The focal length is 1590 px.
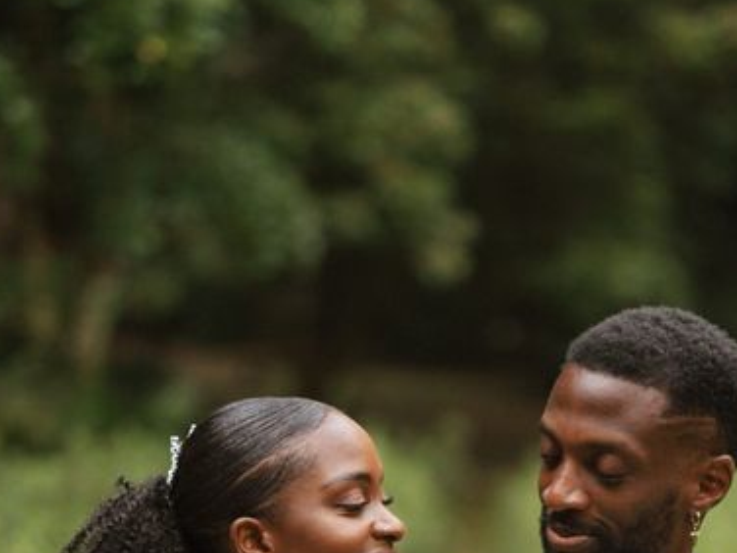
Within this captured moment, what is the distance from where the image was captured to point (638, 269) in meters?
17.9

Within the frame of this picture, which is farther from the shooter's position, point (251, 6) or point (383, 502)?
point (251, 6)

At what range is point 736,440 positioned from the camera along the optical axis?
3.29 metres

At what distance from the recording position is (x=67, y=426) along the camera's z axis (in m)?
12.2

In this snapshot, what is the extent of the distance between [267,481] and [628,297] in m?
15.4

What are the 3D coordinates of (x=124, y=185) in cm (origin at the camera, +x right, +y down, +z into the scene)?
(-175, -66, 1151)

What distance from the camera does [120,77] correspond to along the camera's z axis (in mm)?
8831

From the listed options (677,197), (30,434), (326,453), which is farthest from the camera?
(677,197)

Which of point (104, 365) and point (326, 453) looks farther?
point (104, 365)

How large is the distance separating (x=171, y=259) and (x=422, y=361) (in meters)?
12.1

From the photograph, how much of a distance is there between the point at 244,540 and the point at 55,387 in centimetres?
1000

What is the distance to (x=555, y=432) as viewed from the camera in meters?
3.18

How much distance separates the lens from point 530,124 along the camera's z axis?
17982mm

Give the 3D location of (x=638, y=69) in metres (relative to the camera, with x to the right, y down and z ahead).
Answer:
(2.94, -2.25, 17.19)

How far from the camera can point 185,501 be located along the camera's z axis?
3167mm

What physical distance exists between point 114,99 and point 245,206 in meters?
1.46

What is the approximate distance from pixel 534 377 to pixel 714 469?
69.6 ft

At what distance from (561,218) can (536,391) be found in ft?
18.7

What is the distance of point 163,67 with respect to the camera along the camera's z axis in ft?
29.3

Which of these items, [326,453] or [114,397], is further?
[114,397]

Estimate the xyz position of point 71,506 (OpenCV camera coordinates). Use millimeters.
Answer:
(-1567, 1216, 8549)

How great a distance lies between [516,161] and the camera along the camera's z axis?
1920 cm

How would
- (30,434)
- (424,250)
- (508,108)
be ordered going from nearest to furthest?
(30,434) < (424,250) < (508,108)
